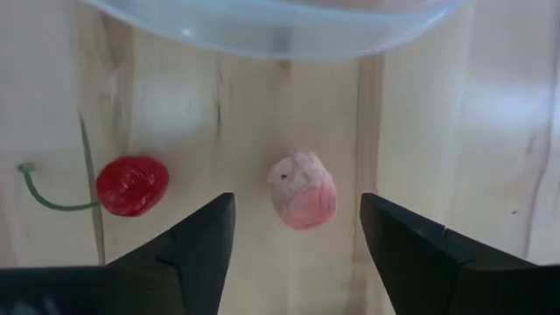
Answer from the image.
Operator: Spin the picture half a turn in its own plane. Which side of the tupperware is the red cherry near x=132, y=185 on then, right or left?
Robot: Right.
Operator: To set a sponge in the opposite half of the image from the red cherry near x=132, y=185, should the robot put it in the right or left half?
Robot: Right.
